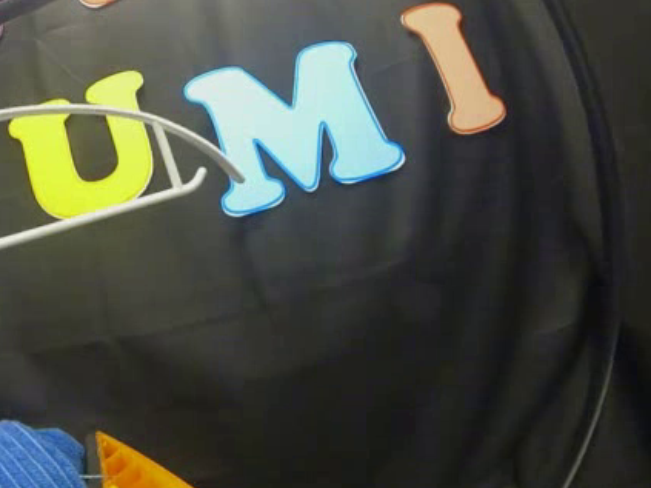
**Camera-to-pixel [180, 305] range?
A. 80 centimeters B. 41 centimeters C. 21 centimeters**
A

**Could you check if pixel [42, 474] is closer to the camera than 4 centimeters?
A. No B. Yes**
A

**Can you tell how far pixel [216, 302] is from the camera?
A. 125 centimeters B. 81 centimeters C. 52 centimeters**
B

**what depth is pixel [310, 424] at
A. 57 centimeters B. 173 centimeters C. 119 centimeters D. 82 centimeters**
D

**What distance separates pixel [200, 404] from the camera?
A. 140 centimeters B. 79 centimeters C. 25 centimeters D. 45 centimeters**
B

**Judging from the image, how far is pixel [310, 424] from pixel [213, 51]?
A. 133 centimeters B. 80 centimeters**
B

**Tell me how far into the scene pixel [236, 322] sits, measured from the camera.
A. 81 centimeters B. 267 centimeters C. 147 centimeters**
A

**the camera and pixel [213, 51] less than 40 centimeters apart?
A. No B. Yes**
A

